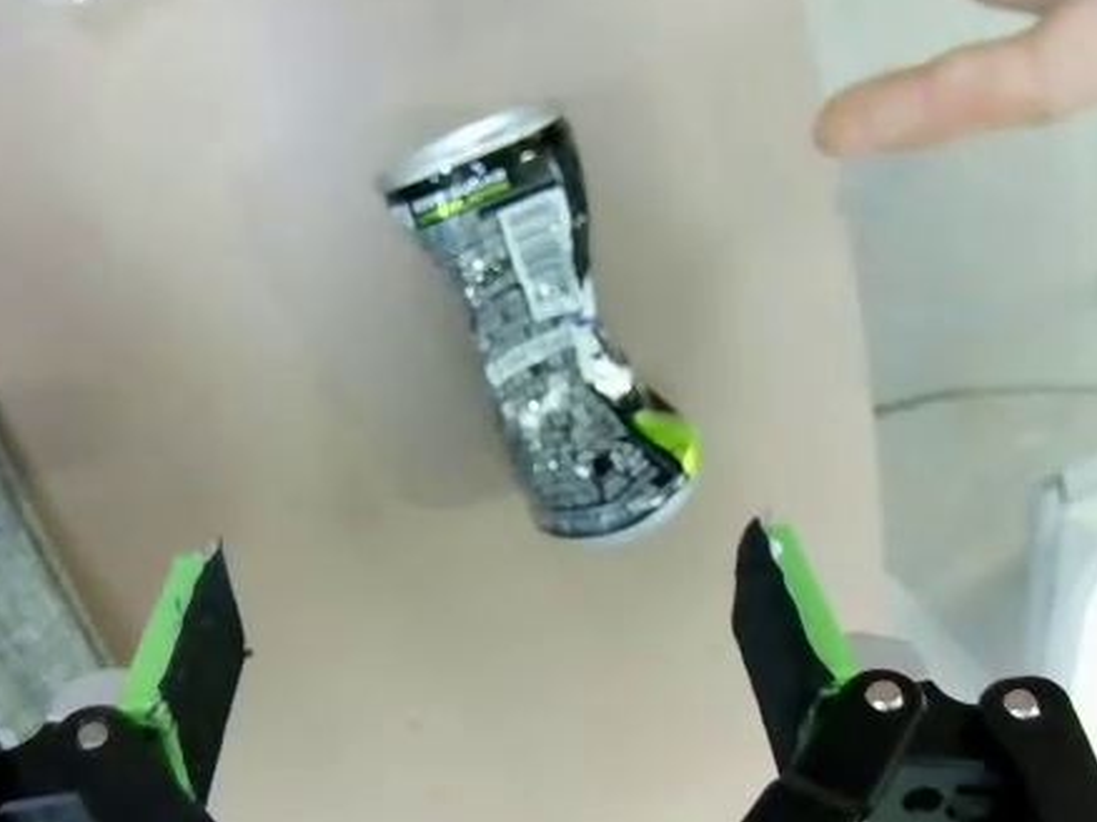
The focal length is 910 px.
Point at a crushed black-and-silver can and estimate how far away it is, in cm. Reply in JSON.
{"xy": [489, 196], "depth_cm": 20.6}
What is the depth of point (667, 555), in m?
0.291
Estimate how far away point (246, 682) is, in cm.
28.5
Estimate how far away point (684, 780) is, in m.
0.319
